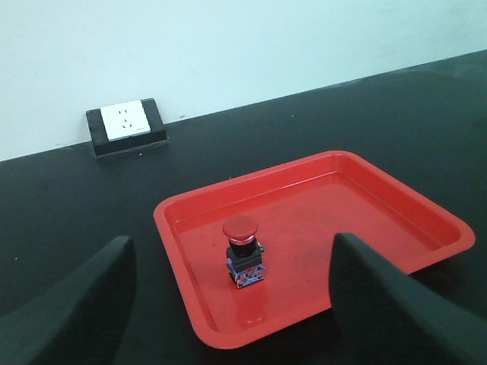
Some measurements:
Prompt: how much to nudge the hand left or right for the red tray at pixel x=303, y=201
a: left by 4 inches
b: right by 4 inches
Response: b: right by 4 inches

Prompt: how far ahead along the gripper direction is the red tray at pixel x=303, y=201
a: 7 inches
b: 11 inches
c: 16 inches
Response: c: 16 inches

